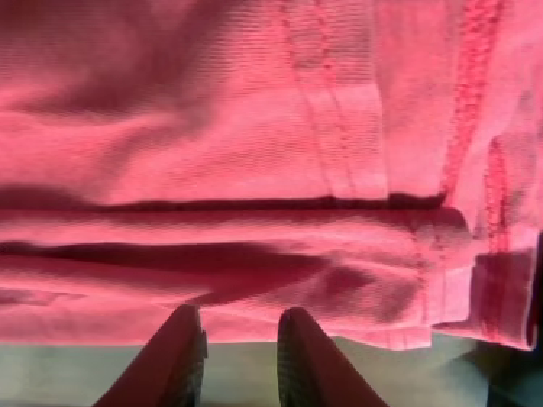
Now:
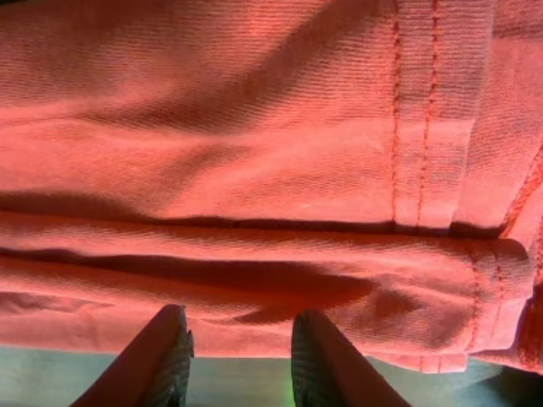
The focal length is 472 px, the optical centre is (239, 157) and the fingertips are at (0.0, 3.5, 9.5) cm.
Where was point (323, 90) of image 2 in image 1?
[222, 63]
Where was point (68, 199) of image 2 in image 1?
[20, 191]
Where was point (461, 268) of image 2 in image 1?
[401, 239]
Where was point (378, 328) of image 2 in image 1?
[330, 304]
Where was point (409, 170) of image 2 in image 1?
[329, 140]
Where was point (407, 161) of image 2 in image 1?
[326, 132]
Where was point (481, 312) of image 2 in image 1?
[426, 282]
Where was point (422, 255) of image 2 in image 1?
[361, 228]
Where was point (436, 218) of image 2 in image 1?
[371, 189]
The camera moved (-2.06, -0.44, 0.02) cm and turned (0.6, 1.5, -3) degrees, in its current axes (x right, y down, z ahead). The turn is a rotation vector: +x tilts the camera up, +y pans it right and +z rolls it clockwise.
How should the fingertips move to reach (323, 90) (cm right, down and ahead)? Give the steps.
Same point in image 1: (222, 63)
Lens distortion: small
With the camera's turn undone = (222, 63) rotated by (-0.6, -1.5, 3) degrees = (214, 67)
Shift in x = 214 - 323 = -109 px
Pixels from centre = 214 - 239 = -25 px
Depth = (focal length * move right - pixels from centre * move ahead) / shift = (472 * (-2.06) - (-25) * 0.02) / (-109) = (-972.32 - (-0.5)) / (-109) = -971.82 / (-109) = 8.9 cm
Right of the camera = (x - centre x) * depth / focal length = (323 - 239) * 8.9 / 472 = 1.6 cm
Down from the camera = (y - centre y) * depth / focal length = (90 - 157) * 8.9 / 472 = -1.3 cm
Offset = (right, down, depth) - fingertips = (1.6, -1.3, 8.9) - (0.0, 3.5, 9.5) = (1.6, -4.8, -0.6) cm
Is that point where the fingertips would close? no
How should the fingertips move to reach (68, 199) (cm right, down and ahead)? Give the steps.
Same point in image 1: (20, 191)
Lens distortion: small
With the camera's turn undone = (20, 191) rotated by (-0.6, -1.5, 3) degrees = (3, 184)
Shift in x = 3 - 68 = -65 px
Pixels from centre = 3 - 239 = -236 px
Depth = (focal length * move right - pixels from centre * move ahead) / shift = (472 * (-2.06) - (-236) * 0.02) / (-65) = (-972.32 - (-4.72)) / (-65) = -967.6 / (-65) = 14.9 cm
Right of the camera = (x - centre x) * depth / focal length = (68 - 239) * 14.9 / 472 = -5.4 cm
Down from the camera = (y - centre y) * depth / focal length = (199 - 157) * 14.9 / 472 = 1.3 cm
Offset = (right, down, depth) - fingertips = (-5.4, 1.3, 14.9) - (0.0, 3.5, 9.5) = (-5.4, -2.2, 5.4) cm
Is that point where the fingertips would close? no
